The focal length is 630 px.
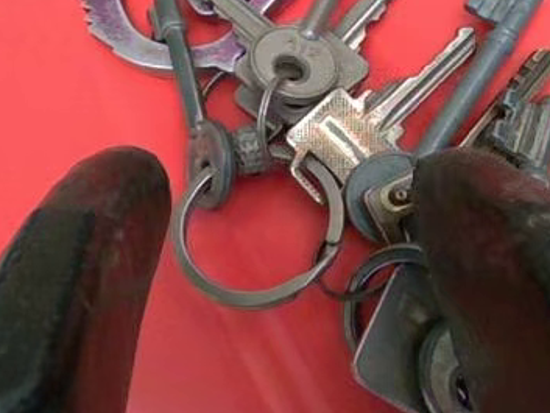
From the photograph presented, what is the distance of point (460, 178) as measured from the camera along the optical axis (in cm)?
9.3

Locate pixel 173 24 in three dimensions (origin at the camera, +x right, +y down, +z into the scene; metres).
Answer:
(-0.025, -0.044, 0.149)

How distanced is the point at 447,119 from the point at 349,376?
0.054m

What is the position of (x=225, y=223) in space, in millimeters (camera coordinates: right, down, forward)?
(-11, 3, 140)

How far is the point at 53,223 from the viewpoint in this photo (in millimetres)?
73

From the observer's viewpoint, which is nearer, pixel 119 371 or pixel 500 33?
pixel 119 371

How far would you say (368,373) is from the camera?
11.0cm

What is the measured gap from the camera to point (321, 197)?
0.131 metres

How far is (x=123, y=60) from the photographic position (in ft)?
0.526

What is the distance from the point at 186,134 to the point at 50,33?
53 millimetres

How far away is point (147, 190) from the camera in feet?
0.306

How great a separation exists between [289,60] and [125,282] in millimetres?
74

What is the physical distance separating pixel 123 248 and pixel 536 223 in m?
0.047

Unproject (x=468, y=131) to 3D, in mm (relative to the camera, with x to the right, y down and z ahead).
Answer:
(39, -15, 129)

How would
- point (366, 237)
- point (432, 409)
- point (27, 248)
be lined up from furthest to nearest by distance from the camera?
point (366, 237)
point (432, 409)
point (27, 248)

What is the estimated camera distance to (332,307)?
0.424 ft

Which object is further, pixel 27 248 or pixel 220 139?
pixel 220 139

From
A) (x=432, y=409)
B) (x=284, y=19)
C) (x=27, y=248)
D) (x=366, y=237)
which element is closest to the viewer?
(x=27, y=248)

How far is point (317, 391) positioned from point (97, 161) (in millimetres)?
62

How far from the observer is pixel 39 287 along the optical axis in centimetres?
6.4

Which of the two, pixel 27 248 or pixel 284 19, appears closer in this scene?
pixel 27 248

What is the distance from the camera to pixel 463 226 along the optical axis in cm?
8.8

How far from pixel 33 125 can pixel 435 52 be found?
0.332 feet
